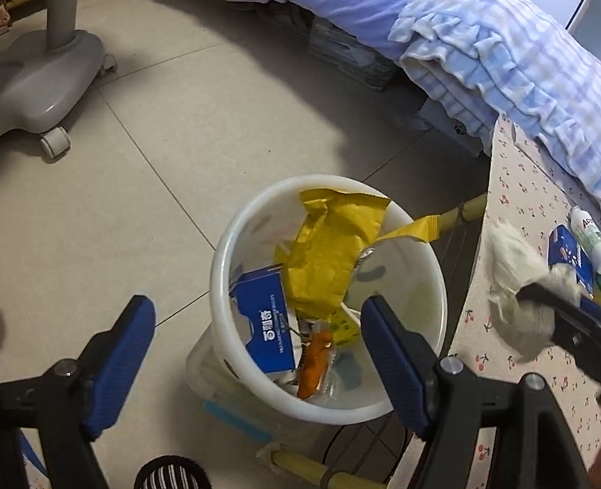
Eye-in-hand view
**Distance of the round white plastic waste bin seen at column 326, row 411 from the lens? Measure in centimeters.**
18.1 cm

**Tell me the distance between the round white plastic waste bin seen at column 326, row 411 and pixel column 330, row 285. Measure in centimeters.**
10.7 cm

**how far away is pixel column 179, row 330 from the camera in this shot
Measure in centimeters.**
45.4 cm

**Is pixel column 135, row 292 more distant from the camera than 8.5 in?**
yes

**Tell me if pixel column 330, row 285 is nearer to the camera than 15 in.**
yes

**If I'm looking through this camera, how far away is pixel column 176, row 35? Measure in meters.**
0.778 m

